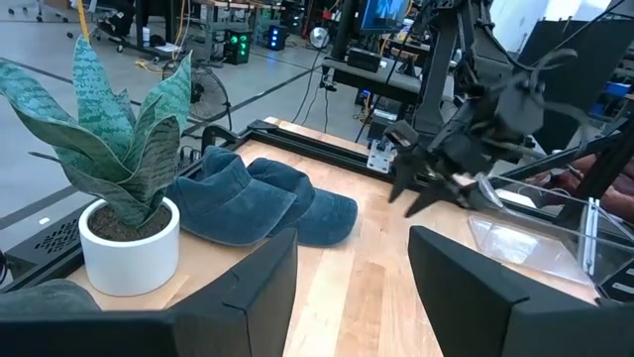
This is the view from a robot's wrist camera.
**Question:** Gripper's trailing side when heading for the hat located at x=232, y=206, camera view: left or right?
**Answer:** right

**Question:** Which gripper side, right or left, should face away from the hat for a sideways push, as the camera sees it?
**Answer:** right

